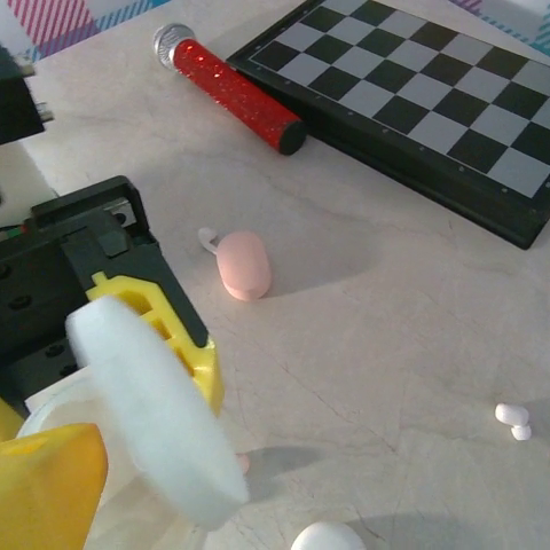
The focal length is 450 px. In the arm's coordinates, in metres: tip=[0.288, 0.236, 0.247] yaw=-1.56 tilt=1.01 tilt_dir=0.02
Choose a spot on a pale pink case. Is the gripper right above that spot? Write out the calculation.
Pale pink case: pixel (242, 266)
Going straight down, the gripper lands at: (333, 518)
Gap right in the image: about -0.070 m
Gap up in the image: about 0.179 m
Image right, in the arm's axes = (cos(yaw), sin(yaw)) = (cos(-1.56), sin(-1.56)) = (0.011, -1.000)
Image up, in the arm's axes = (-sin(yaw), cos(yaw)) = (1.000, 0.011)
Move = gap right * image right + gap up * image up = -0.070 * (0.011, -1.000) + 0.179 * (1.000, 0.011) = (0.178, 0.072) m
Goal = tip + move = (0.288, 0.236) + (0.178, 0.072) = (0.466, 0.308) m
Length of the move = sqrt(0.178^2 + 0.072^2) = 0.192 m
Lined up (within 0.02 m)? 0.192 >= 0.02, so no
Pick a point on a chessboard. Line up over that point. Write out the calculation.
Chessboard: pixel (452, 109)
Going straight down, the gripper lands at: (333, 518)
Gap right in the image: about 0.117 m
Gap up in the image: about 0.333 m
Image right, in the arm's axes = (cos(yaw), sin(yaw)) = (cos(-1.56), sin(-1.56)) = (0.011, -1.000)
Image up, in the arm's axes = (-sin(yaw), cos(yaw)) = (1.000, 0.011)
Move = gap right * image right + gap up * image up = 0.117 * (0.011, -1.000) + 0.333 * (1.000, 0.011) = (0.334, -0.113) m
Goal = tip + move = (0.288, 0.236) + (0.334, -0.113) = (0.622, 0.123) m
Length of the move = sqrt(0.334^2 + (-0.113)^2) = 0.353 m
Lined up already (within 0.02 m)? 0.353 >= 0.02, so no
